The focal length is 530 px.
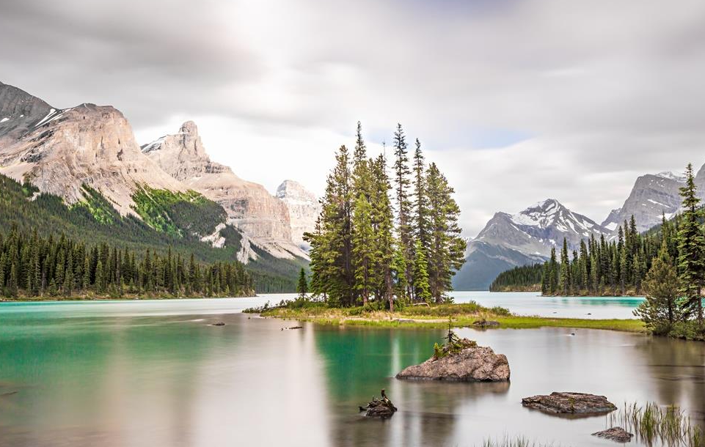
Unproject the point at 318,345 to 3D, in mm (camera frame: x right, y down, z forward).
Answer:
(-2560, 9410, 40920)

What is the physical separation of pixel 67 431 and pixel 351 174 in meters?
60.0

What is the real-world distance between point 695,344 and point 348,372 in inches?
1113

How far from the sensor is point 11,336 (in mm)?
49534

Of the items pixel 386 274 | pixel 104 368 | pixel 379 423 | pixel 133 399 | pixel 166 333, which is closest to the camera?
pixel 379 423

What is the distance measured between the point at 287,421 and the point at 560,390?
12.3 meters

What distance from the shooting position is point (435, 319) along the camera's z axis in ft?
191

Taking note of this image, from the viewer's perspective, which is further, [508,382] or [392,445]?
[508,382]

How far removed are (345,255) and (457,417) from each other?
57.8m

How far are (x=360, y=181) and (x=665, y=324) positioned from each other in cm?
3860

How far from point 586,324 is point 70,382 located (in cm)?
5058

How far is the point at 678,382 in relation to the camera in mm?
23374

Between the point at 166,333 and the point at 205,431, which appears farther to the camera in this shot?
the point at 166,333

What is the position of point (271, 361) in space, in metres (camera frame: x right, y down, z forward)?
(-5.02, 8.59, 33.11)

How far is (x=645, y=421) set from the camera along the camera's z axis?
15.5m

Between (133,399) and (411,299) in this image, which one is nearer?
(133,399)

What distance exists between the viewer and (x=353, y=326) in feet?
188

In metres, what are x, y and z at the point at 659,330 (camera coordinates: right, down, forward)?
(26.50, 9.27, 44.45)

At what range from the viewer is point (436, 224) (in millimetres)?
77617

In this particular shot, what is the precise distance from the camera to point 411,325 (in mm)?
54546

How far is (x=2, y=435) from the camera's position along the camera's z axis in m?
15.7

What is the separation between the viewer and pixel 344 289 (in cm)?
7459

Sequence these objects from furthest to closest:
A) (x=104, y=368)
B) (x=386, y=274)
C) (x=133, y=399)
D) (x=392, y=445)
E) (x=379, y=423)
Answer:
1. (x=386, y=274)
2. (x=104, y=368)
3. (x=133, y=399)
4. (x=379, y=423)
5. (x=392, y=445)
